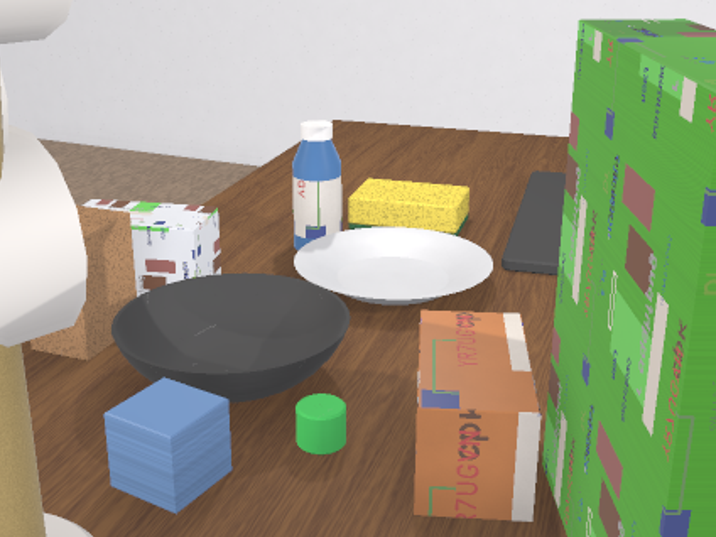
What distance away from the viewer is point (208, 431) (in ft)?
1.76

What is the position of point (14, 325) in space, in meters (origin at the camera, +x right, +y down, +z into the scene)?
(-0.132, 0.022, 0.359)

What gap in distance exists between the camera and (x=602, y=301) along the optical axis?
43.9 cm

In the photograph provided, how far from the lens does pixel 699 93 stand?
1.035 feet

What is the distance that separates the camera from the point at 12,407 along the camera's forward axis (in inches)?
14.95

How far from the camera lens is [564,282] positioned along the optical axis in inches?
20.17

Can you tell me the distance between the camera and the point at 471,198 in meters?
1.07

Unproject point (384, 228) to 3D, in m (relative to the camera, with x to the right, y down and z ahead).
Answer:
(0.026, -0.039, 0.914)

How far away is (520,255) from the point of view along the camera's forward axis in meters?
0.87

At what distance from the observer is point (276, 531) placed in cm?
51.5
